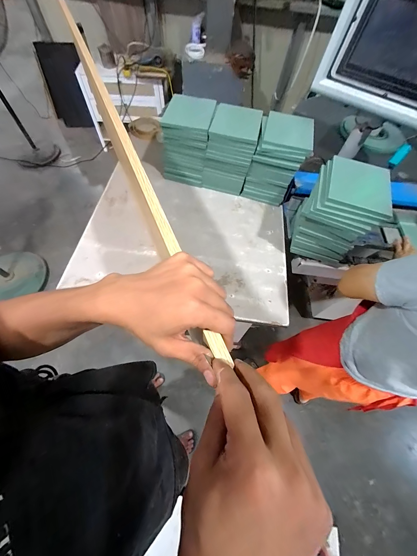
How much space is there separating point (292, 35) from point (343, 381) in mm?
2458

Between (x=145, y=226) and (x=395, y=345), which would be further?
(x=145, y=226)

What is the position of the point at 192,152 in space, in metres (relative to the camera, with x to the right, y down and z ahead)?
(-0.058, -0.442, 0.779)

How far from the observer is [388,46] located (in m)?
0.606

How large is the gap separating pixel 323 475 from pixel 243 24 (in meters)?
3.049

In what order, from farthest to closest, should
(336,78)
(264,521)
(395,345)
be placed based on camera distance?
(336,78) → (395,345) → (264,521)

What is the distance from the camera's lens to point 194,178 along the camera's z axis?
862 millimetres

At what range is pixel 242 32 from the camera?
173.4 centimetres

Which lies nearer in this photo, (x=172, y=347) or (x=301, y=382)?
(x=172, y=347)

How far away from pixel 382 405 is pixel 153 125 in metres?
1.381

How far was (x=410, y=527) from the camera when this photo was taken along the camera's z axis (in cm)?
99.7

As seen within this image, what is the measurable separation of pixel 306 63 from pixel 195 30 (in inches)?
37.84

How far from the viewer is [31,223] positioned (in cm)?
184.8

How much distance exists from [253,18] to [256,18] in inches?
1.09

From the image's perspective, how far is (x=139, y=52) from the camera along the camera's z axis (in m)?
1.768

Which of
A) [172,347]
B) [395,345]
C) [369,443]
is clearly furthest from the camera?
[369,443]

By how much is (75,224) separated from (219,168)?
157.9 centimetres

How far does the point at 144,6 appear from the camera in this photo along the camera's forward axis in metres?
1.576

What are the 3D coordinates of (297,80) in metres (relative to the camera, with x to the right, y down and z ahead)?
(0.788, -1.749, 1.952)

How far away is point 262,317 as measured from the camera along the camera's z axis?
2.128ft

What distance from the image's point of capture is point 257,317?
64.8 centimetres

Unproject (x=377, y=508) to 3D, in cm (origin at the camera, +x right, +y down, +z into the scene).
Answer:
(80.4, 109.8, 105.0)

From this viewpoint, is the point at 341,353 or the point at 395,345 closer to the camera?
the point at 395,345
